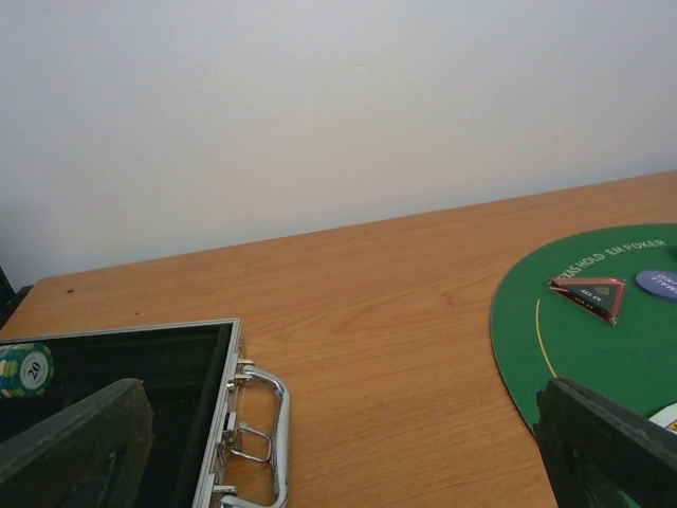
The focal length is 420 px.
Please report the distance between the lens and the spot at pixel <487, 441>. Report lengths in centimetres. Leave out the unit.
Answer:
25.4
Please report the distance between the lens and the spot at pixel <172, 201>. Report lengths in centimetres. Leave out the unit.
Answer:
49.5
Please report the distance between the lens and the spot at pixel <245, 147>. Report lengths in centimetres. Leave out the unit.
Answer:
48.7
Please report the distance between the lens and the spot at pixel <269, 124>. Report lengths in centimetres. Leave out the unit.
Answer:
48.2
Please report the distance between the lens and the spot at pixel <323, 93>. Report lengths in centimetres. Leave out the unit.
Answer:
48.2
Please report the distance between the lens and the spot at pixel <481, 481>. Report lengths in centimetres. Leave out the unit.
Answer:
23.3
